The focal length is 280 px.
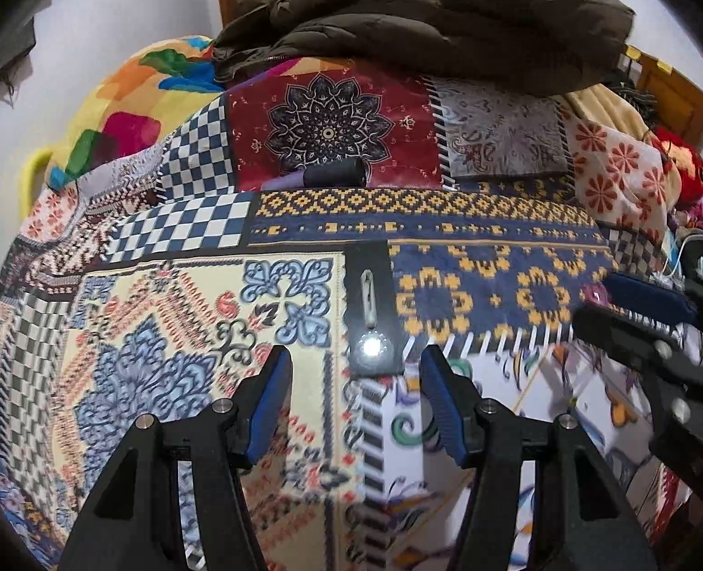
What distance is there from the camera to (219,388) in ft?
0.38

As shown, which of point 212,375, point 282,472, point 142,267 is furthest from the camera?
point 142,267

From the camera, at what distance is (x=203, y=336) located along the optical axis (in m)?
0.13

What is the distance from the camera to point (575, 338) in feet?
0.40

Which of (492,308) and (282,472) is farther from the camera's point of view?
(492,308)

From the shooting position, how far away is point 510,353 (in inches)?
4.78

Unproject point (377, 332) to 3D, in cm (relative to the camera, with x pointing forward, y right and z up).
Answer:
(13.1, 1.2, -2.2)

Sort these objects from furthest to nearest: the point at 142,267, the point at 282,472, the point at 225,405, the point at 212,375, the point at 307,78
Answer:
the point at 307,78 > the point at 142,267 > the point at 212,375 > the point at 282,472 > the point at 225,405

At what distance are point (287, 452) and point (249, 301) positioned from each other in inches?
3.08

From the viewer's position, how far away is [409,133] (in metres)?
0.23

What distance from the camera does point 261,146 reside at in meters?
0.23

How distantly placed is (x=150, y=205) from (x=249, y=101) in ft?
0.55

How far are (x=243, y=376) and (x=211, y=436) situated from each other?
59 mm

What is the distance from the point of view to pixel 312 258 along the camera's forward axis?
15.4 cm

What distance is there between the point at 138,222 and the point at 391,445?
0.25 m

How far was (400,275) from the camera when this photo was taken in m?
0.15

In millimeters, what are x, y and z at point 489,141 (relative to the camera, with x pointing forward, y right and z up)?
(218, 131, 137)

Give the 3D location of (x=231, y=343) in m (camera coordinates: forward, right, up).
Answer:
(0.129, -0.060, -0.029)

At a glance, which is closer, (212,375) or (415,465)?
(415,465)

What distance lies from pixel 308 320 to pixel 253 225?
77 millimetres

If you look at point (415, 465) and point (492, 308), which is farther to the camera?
point (492, 308)

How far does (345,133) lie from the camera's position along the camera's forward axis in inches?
9.05

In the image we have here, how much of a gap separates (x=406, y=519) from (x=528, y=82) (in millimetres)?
348
